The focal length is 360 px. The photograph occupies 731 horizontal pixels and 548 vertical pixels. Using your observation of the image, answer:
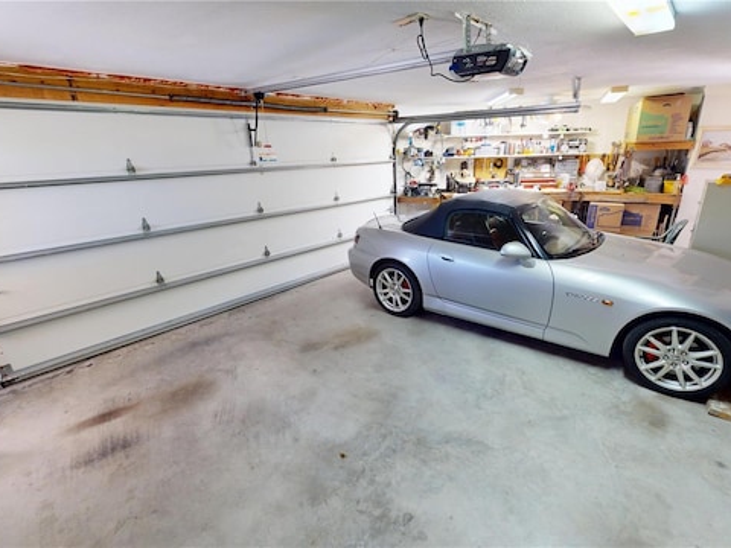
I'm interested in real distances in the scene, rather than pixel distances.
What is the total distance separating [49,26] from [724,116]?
273 inches

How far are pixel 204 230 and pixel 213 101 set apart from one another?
4.26ft

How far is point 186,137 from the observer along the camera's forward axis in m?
3.62

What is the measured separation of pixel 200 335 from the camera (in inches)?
142

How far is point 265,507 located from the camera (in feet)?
5.68

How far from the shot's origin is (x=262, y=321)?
149 inches

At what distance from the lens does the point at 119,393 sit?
2.76 m

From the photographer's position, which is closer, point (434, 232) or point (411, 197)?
point (434, 232)

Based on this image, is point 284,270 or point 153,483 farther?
point 284,270

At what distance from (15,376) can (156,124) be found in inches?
92.7

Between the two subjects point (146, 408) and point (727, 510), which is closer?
point (727, 510)

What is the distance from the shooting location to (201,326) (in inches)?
150

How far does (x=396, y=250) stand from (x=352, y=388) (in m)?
1.37

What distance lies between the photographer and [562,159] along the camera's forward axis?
6.01 meters

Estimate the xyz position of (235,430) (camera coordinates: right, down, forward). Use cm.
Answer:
(-78, 96, 226)

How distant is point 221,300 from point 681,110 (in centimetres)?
646

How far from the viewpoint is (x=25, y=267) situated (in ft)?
9.71

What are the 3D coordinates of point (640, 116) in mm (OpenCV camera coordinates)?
(3951, -2253, 4772)

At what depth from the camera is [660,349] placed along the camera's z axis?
2139mm

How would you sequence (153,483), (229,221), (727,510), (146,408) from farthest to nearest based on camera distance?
(229,221)
(146,408)
(153,483)
(727,510)

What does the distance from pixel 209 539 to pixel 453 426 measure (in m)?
1.32

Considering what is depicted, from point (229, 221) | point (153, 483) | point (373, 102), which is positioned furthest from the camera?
point (373, 102)

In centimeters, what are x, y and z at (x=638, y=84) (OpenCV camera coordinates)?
(336, -232, 408)
